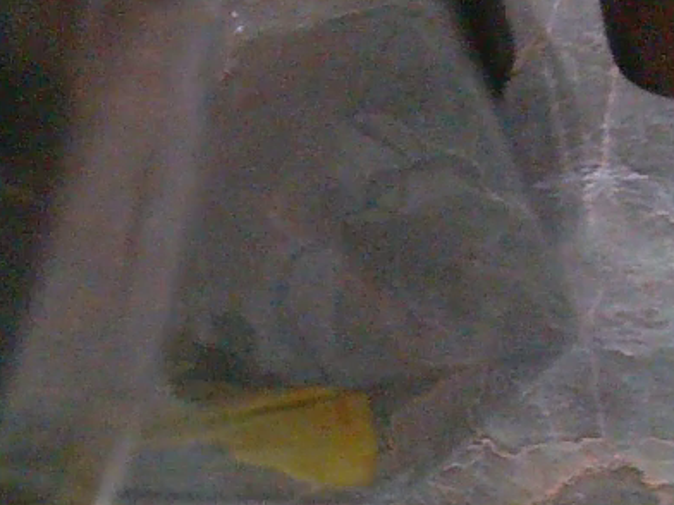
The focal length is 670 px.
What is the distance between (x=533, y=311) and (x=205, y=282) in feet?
0.210

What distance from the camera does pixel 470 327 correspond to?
0.121 m

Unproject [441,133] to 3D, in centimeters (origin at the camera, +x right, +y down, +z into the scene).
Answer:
(1.9, -2.2, 12.9)

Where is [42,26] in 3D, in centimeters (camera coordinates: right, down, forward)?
(-7.6, -5.8, 17.0)

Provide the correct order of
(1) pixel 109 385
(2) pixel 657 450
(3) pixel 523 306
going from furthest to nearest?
(1) pixel 109 385 → (3) pixel 523 306 → (2) pixel 657 450

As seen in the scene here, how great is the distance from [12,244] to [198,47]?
0.221 ft

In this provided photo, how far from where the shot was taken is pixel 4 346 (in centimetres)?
15.6

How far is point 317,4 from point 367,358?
0.236 feet

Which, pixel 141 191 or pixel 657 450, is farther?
pixel 141 191

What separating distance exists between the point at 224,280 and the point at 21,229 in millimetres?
61

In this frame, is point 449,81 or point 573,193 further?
point 449,81

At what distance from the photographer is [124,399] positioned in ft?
0.456

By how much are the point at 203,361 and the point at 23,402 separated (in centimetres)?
5.0

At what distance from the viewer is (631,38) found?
0.108 meters

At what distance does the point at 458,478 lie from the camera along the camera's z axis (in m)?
0.106

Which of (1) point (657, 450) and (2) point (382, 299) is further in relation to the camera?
(2) point (382, 299)

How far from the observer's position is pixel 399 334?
0.406 ft

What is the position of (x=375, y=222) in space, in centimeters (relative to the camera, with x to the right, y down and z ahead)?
(0.7, -0.6, 12.9)

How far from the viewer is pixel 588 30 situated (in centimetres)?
11.2

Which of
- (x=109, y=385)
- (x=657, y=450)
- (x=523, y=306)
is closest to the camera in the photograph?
(x=657, y=450)

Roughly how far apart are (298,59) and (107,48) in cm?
5.1

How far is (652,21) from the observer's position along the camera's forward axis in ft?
0.351

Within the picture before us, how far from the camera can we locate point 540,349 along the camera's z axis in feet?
0.369
